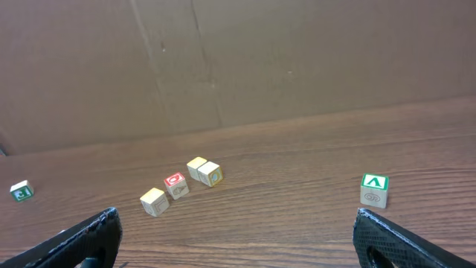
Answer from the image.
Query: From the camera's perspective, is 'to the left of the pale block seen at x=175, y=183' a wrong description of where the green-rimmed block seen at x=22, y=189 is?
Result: no
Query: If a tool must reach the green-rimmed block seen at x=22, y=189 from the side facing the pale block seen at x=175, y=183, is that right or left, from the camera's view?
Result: right
